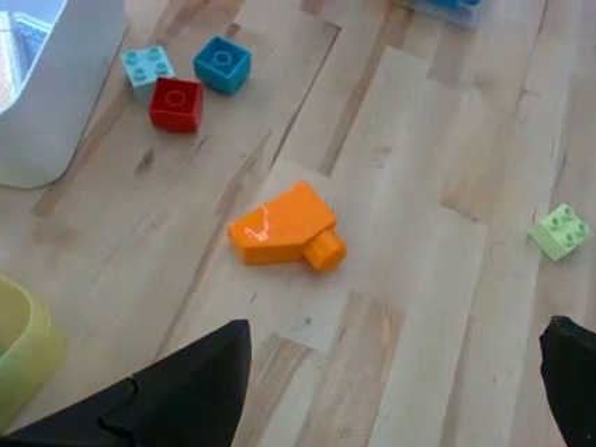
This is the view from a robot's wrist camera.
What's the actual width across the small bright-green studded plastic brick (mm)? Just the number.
35

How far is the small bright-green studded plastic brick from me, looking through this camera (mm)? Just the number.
348

